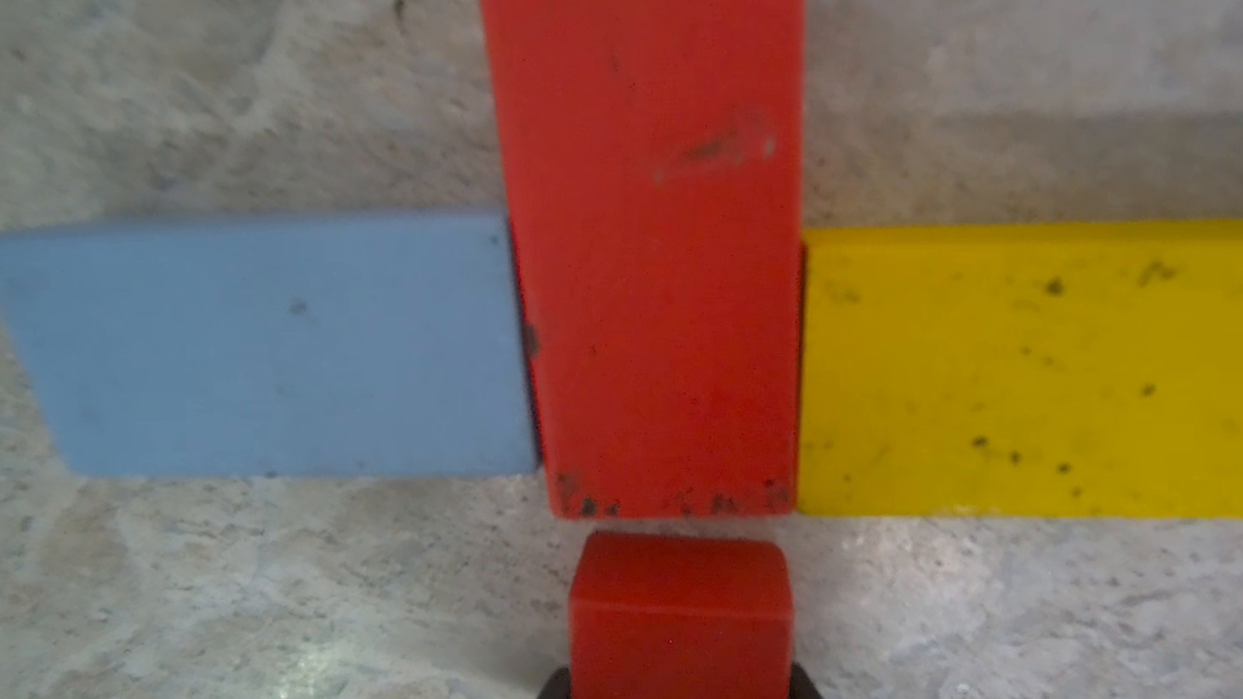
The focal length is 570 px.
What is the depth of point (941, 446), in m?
0.063
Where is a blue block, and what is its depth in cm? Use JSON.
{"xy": [258, 349], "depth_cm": 6.4}
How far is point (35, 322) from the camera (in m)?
0.064
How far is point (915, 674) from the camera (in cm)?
8.9
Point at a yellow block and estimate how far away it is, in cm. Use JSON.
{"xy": [1106, 373], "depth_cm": 6.0}
